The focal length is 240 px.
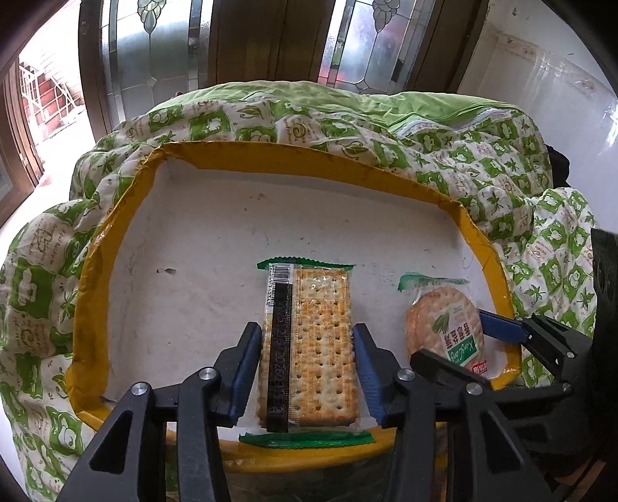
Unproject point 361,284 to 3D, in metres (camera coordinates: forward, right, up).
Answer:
(0.167, 0.038, -0.024)

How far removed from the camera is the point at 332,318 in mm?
116

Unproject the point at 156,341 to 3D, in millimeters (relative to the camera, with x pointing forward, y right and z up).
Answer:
(111, -89, -52)

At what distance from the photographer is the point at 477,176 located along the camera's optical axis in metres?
0.29

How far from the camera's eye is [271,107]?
8.39 inches

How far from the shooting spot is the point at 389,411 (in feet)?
0.20

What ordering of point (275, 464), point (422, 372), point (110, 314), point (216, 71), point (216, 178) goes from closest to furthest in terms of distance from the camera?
point (275, 464), point (110, 314), point (422, 372), point (216, 178), point (216, 71)

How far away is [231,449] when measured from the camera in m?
0.07

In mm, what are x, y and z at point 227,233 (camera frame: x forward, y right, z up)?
(162, -58, 13)

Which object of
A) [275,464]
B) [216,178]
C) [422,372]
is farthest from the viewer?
[216,178]

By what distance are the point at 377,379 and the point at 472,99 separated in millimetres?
499

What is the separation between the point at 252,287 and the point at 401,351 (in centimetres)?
11.0

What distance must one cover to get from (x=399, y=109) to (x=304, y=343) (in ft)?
1.50

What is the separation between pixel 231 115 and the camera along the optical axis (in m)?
0.20

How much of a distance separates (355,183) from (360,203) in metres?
0.02

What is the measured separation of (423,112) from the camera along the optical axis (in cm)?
36.0

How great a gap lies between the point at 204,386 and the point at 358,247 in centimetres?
14.8

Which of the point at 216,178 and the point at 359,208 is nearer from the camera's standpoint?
the point at 216,178

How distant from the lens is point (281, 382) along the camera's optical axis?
94mm

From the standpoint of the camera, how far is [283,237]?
0.562 feet

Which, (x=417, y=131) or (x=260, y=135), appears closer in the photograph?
(x=260, y=135)

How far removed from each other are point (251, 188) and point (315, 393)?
154 millimetres

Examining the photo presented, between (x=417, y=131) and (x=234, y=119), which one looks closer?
(x=234, y=119)
